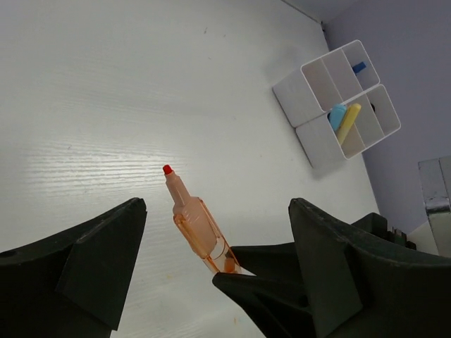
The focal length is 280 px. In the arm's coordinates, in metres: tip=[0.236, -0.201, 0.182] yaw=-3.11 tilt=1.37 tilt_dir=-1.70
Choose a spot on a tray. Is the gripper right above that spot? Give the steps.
Tray: at (292, 98)
Going straight down, the gripper lands at: (114, 245)
Gap right in the image ≈ 0.263 m
Gap up in the image ≈ 0.287 m
Image right, in the arm's axes = (cos(yaw), sin(yaw)) = (cos(-3.11), sin(-3.11)) = (-1.000, -0.032)
Image up, in the arm's axes = (-sin(yaw), cos(yaw)) = (0.032, -1.000)
Move = gap right × image right + gap up × image up = 0.263 × (-1.000, -0.032) + 0.287 × (0.032, -1.000) = (-0.254, -0.295) m
Goal = tip + move = (0.236, -0.201) + (-0.254, -0.295) = (-0.018, -0.496) m
Distance to move = √((-0.254)² + (-0.295)²) = 0.389 m
Lined up (within 0.02 m)? 0.389 ≥ 0.02, so no
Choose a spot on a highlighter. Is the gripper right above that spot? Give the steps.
Highlighter: at (193, 225)
Going straight down, the gripper lands at: (114, 245)
Gap right in the image ≈ 0.018 m
Gap up in the image ≈ 0.000 m
Image right, in the arm's axes = (cos(yaw), sin(yaw)) = (cos(-3.11), sin(-3.11)) = (-1.000, -0.032)
Image up, in the arm's axes = (-sin(yaw), cos(yaw)) = (0.032, -1.000)
Move = gap right × image right + gap up × image up = 0.018 × (-1.000, -0.032) + 0.000 × (0.032, -1.000) = (-0.018, -0.001) m
Goal = tip + move = (0.236, -0.201) + (-0.018, -0.001) = (0.218, -0.202) m
Distance to move = √((-0.018)² + (-0.001)²) = 0.018 m
Lined up (within 0.02 m)? 0.018 < 0.02, so yes
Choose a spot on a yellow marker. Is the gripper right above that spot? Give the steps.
Yellow marker: at (348, 121)
Going straight down, the gripper lands at: (114, 245)
Gap right in the image ≈ 0.328 m
Gap up in the image ≈ 0.231 m
Image right, in the arm's axes = (cos(yaw), sin(yaw)) = (cos(-3.11), sin(-3.11)) = (-1.000, -0.032)
Image up, in the arm's axes = (-sin(yaw), cos(yaw)) = (0.032, -1.000)
Move = gap right × image right + gap up × image up = 0.328 × (-1.000, -0.032) + 0.231 × (0.032, -1.000) = (-0.321, -0.241) m
Goal = tip + move = (0.236, -0.201) + (-0.321, -0.241) = (-0.085, -0.442) m
Distance to move = √((-0.321)² + (-0.241)²) = 0.401 m
Lined up (within 0.02 m)? 0.401 ≥ 0.02, so no
